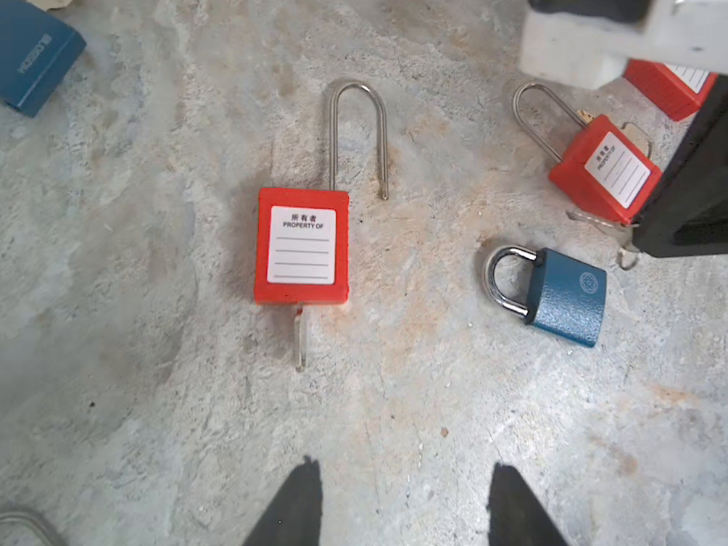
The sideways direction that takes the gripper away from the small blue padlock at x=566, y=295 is left.
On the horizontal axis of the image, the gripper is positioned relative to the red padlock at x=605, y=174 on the left.
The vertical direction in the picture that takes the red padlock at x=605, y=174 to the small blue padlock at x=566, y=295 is down.
